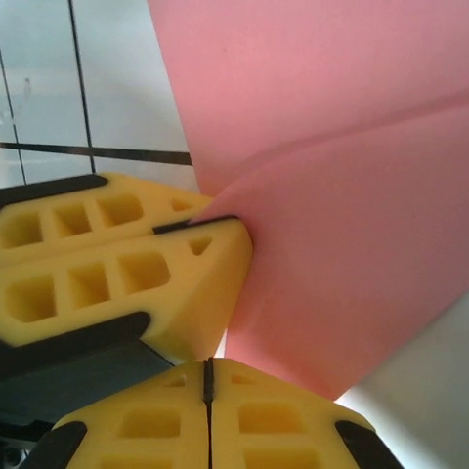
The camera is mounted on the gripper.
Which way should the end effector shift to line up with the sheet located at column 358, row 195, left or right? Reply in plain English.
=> Aligning the TCP with the sheet located at column 358, row 195 requires a shift to the right.
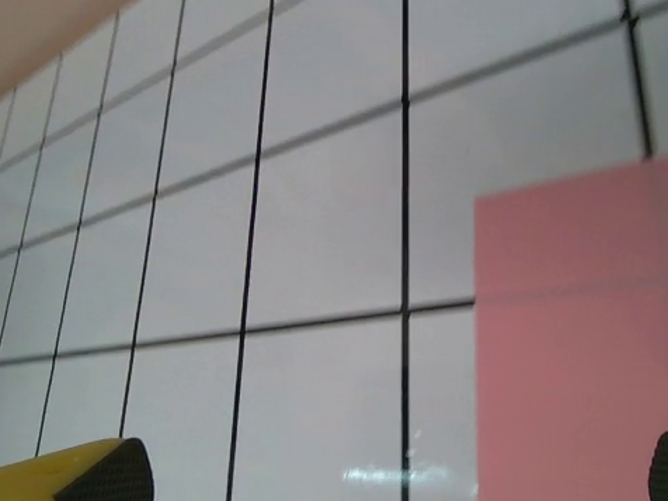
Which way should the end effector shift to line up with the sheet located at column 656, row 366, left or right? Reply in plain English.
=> Aligning the TCP with the sheet located at column 656, row 366 requires a shift to the right.
